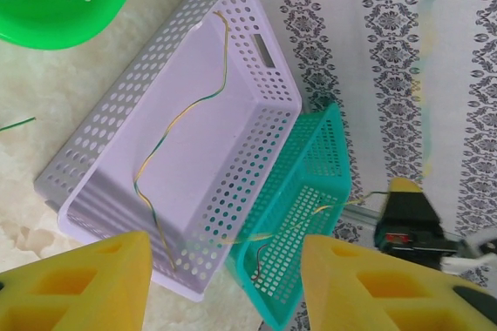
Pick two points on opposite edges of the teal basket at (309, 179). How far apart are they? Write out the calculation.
True span ≈ 35.5 cm
Opposite edges: (252, 302), (341, 123)
Span in the image = √((341 − 252)² + (302 − 123)²) = 200 px
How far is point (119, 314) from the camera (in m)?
0.07
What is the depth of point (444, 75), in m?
0.50
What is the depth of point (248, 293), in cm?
49.1
